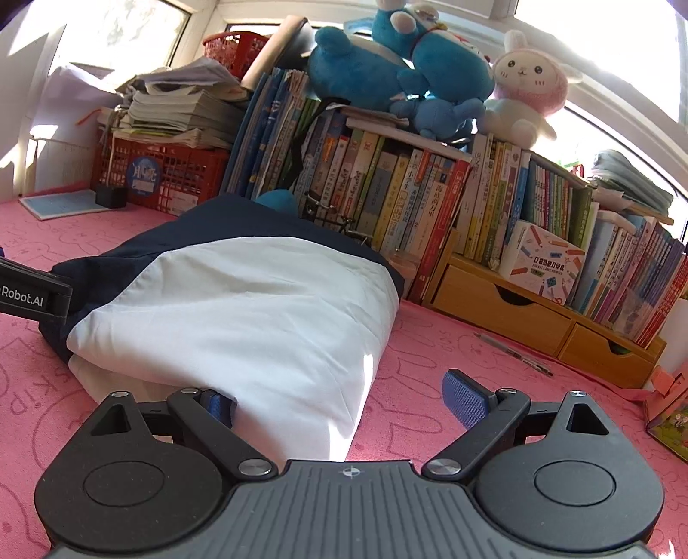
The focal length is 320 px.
Q: is the surface at [565, 341] closer than 730 mm to the camera
A: Yes
Q: What is the distance between the camera and the surface at [488, 358]?
A: About 391 mm from the camera.
Q: What's the z-distance of the surface at [381, 502] from the camera?
A: It's roughly 47 mm from the lens.
Q: How far is it from the surface at [381, 502] over to the surface at [467, 127]?
A: roughly 563 mm
Q: If I'm looking through this camera, how far away is the surface at [366, 110]?
A: Depth: 434 mm.
Q: What depth does the camera see the surface at [615, 236] at?
A: Depth: 406 mm.
Q: Let me know the depth of the surface at [467, 127].
A: Estimated at 470 mm.
Q: Estimate depth: the surface at [622, 336].
A: Close to 432 mm.
